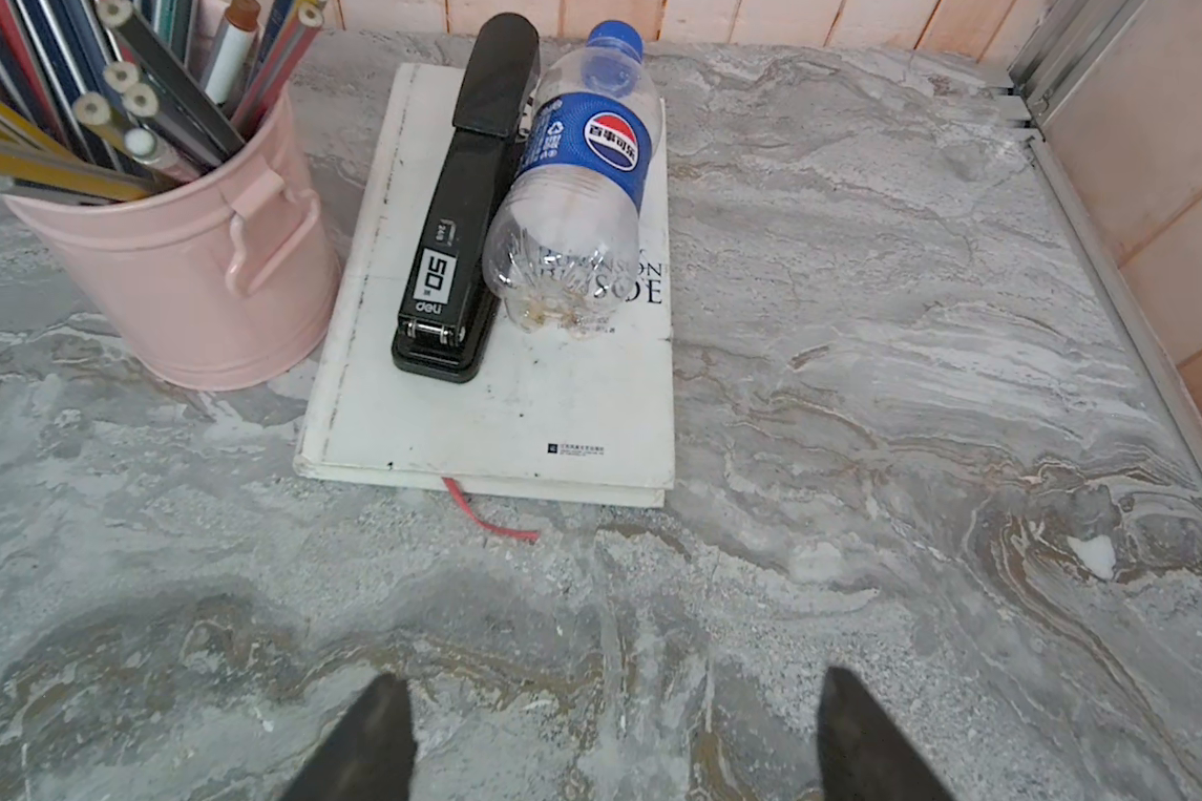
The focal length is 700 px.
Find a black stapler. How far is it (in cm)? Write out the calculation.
Position in the image: (463, 203)
Endpoints: (429, 376), (525, 18)
Size in pixels = √((525 - 429)² + (376 - 18)²) = 371 px
Physical size ≈ 15.8 cm
Depth = focal length × physical size / size in pixels = 700 × 15.8 / 371 = 29.8 cm
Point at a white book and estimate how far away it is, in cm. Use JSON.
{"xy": [526, 409], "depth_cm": 29.8}
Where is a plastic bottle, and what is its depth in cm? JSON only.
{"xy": [581, 181], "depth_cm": 28.8}
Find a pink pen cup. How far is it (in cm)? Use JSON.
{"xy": [197, 279], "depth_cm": 24.7}
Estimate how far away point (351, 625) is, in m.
0.27
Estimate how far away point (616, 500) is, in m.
0.30
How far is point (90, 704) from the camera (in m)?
0.24
